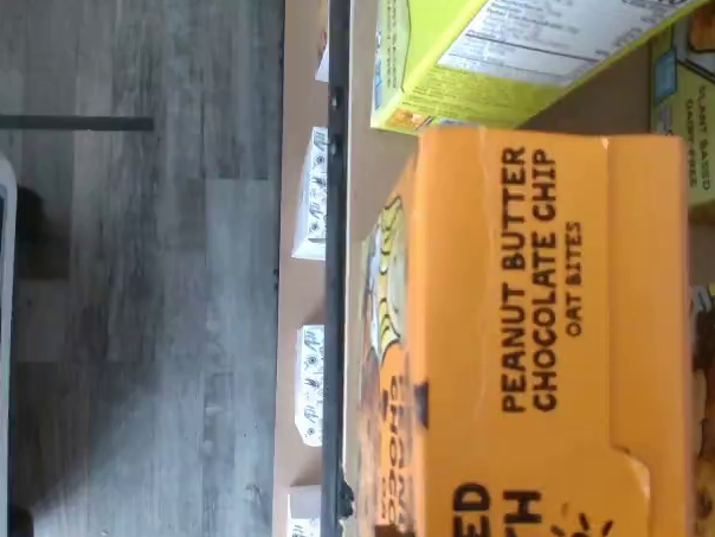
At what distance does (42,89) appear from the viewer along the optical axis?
3.204ft

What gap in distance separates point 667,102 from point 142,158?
0.818 metres

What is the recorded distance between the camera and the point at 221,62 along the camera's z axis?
1013 mm

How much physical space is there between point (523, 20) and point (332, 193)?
0.487 feet

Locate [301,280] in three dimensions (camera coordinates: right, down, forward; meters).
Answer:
(-0.073, 0.015, 0.922)

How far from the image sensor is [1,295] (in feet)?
2.233

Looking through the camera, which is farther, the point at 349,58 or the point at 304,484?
the point at 304,484

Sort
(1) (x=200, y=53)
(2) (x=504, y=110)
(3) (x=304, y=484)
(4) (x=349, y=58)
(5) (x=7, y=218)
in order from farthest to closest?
(1) (x=200, y=53) → (3) (x=304, y=484) → (5) (x=7, y=218) → (4) (x=349, y=58) → (2) (x=504, y=110)

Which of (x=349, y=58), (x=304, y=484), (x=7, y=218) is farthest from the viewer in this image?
(x=304, y=484)

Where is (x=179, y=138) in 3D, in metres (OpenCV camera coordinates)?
(-0.245, -0.179, 0.992)

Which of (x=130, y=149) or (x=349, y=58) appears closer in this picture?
(x=349, y=58)

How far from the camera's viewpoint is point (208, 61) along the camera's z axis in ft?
3.315

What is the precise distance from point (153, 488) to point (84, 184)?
1.354ft

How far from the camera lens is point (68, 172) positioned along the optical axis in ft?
3.173

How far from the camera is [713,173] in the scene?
0.827 feet

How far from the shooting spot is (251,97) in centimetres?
101.4

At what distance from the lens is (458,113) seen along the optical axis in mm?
249

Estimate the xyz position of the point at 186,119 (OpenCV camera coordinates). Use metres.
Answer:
(-0.236, -0.206, 0.997)

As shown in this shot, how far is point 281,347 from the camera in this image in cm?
91.4

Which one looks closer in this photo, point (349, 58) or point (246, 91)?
point (349, 58)

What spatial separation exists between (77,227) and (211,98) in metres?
0.251

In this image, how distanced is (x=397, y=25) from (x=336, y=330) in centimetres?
12.1

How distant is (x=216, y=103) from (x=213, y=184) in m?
0.114
